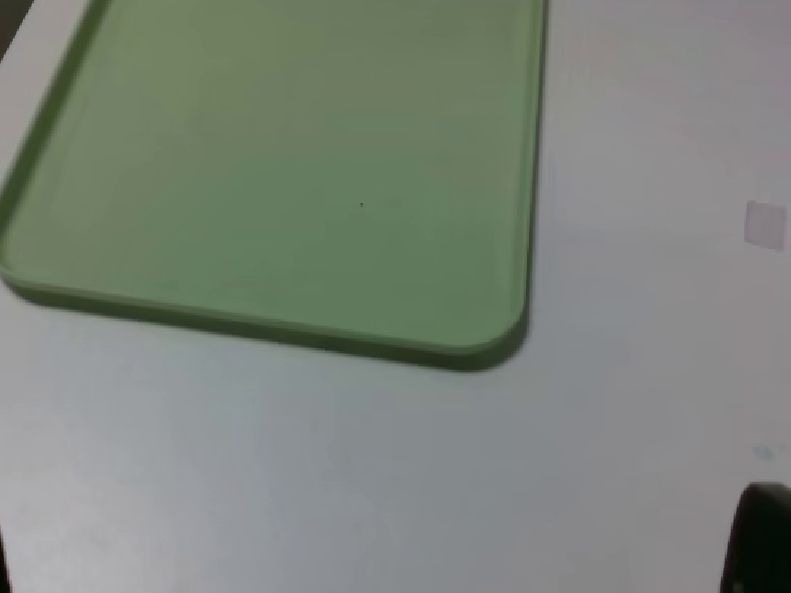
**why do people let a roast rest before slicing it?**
resting helps the meat hold on to its juices when you cut it.

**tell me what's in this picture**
an empty green tray with rounded corners sits on a whitish surface, with a small pale square patch off to the right and dark gripper parts at the bottom edges.

**How much further along its pointing direction must the tool tip go to reach the level of the light-green tray located at (296, 169) (cm)?**
35.0

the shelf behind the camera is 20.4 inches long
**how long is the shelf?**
20.4 inches

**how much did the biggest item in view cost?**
i can't tell its price from a photo.

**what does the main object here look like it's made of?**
probably plastic

**I'm aiming for the light-green tray located at (296, 169): left or right from here?**
left

